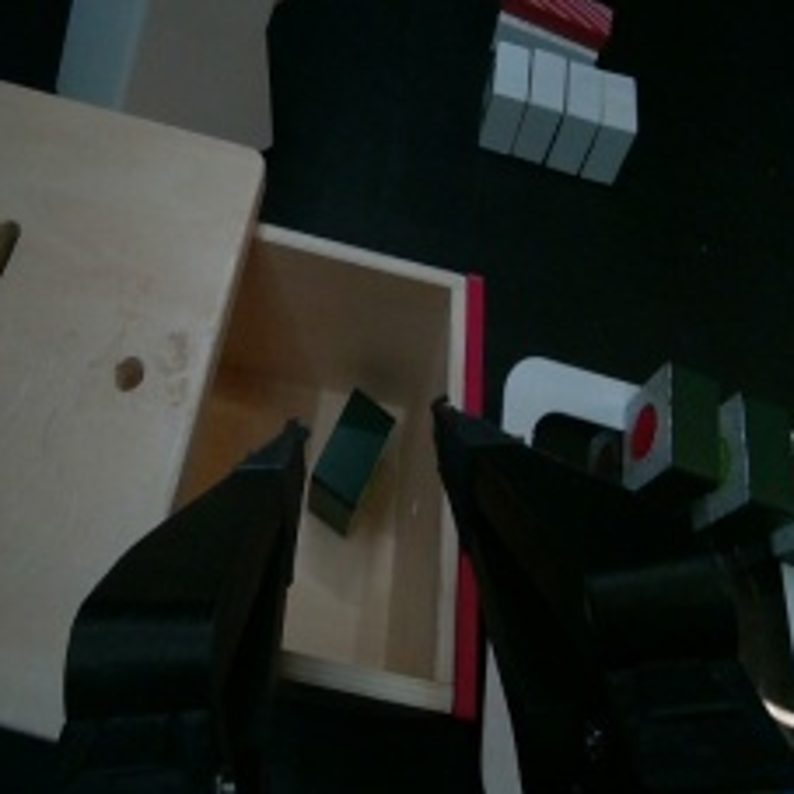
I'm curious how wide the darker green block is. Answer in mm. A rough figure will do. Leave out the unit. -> 22
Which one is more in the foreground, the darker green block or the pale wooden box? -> pale wooden box
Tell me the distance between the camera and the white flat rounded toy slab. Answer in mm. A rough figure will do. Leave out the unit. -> 257
